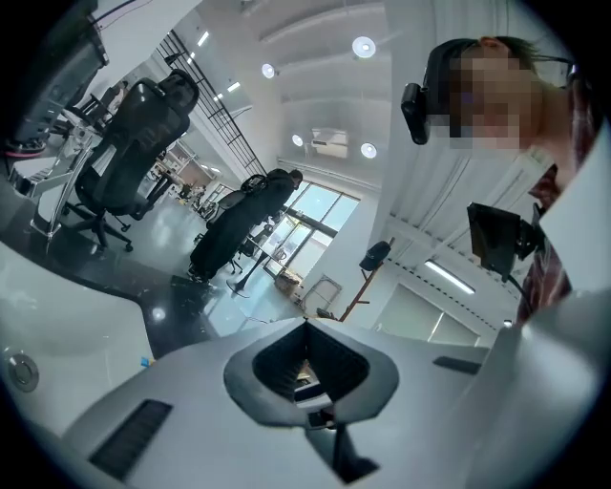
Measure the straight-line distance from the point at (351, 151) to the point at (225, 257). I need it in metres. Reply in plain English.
Close to 5.43 m.
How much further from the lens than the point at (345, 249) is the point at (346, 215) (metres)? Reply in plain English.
It's 0.68 m farther away.
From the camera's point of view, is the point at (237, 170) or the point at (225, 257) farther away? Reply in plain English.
The point at (237, 170) sits farther back.
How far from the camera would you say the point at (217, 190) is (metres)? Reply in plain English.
The depth is 6.50 m.
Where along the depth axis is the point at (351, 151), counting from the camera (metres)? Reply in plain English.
It's roughly 4.60 m from the lens.
